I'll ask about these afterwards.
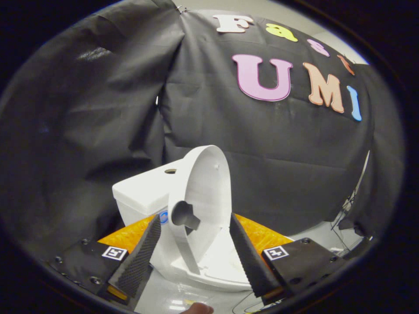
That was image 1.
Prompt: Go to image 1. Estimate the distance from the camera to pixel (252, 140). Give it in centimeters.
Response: 67.9

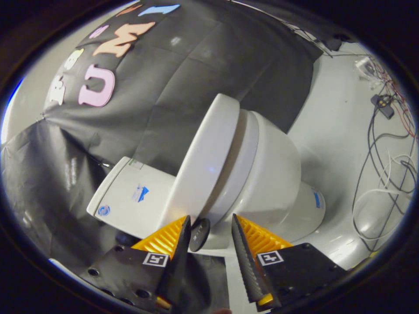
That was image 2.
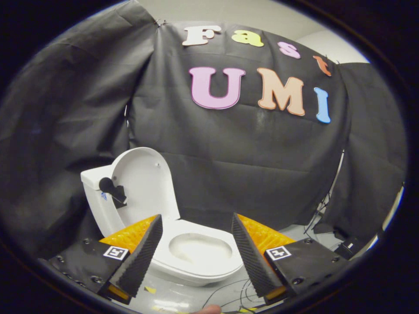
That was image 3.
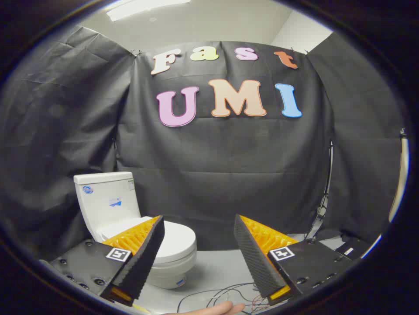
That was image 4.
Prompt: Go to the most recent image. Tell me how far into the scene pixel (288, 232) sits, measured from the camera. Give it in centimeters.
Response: 82.2

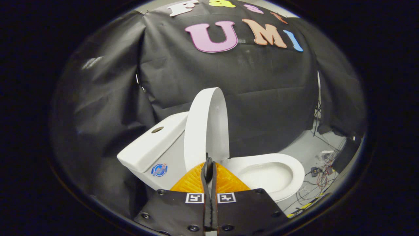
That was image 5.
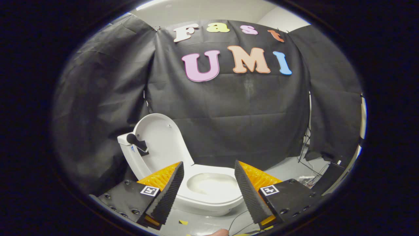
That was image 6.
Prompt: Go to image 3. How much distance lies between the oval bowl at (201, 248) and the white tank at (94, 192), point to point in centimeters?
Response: 49.9

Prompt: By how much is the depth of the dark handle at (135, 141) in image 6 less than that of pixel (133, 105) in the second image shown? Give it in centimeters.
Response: 31.8

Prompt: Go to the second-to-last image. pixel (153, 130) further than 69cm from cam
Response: nope

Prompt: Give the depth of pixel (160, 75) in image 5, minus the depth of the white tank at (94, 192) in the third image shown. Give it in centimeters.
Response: 23.6

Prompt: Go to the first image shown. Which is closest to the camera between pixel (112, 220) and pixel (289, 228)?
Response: pixel (112, 220)

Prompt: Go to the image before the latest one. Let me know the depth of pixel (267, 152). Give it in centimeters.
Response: 84.2

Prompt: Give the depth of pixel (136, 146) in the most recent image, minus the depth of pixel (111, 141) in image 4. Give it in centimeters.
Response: -56.5

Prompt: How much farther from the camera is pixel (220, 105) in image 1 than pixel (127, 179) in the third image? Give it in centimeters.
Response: 24.2

